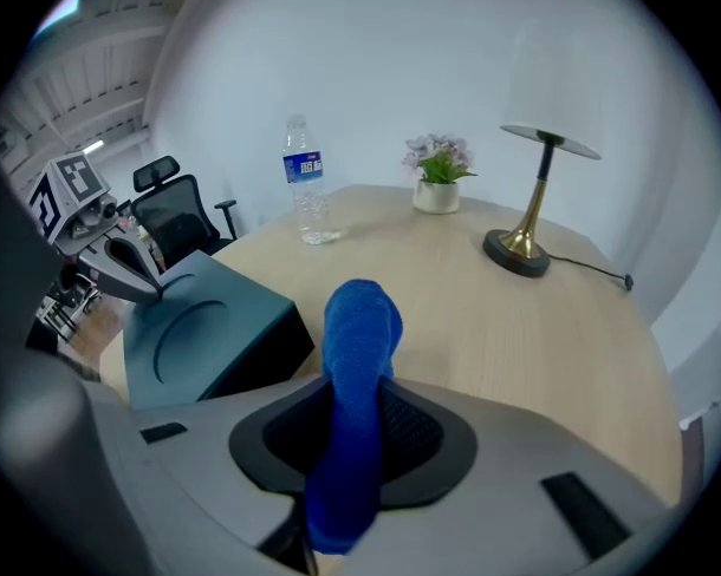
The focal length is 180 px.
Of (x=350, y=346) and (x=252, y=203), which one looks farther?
(x=252, y=203)

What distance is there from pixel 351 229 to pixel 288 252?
0.472 ft

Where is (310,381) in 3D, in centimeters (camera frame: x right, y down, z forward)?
(-2.8, 5.2, 8.9)

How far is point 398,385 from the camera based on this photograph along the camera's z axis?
8.8 cm

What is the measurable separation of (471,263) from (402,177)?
0.555m

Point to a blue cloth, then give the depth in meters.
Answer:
(356, 378), 0.092 meters

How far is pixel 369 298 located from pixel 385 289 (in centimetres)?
12.4

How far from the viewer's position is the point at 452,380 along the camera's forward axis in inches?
5.60

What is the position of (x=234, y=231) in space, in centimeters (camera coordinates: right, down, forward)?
(-90.3, -40.6, 109.0)

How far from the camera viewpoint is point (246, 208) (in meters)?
1.189

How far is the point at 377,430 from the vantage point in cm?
8.3

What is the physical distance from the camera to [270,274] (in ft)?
0.921

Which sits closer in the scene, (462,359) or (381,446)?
(381,446)

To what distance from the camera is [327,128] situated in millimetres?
630

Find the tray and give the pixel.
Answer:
(192, 324)

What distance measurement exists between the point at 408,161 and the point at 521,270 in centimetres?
36.2

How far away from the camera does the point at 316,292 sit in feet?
0.794

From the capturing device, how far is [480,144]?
0.437 m

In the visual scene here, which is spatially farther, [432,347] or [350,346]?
[432,347]
